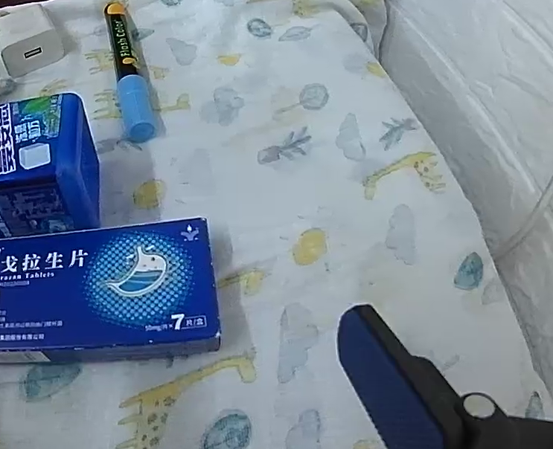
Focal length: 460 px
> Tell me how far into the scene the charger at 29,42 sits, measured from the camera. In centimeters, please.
22.5 cm
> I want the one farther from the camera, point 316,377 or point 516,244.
point 516,244
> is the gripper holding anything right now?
no, the part of the gripper in view isn't holding anything.
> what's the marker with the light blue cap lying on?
it's lying on a white cloth printed with giraffes and leaves.
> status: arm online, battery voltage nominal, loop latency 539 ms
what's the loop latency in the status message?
539 ms
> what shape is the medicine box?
it's a flat rectangular box.
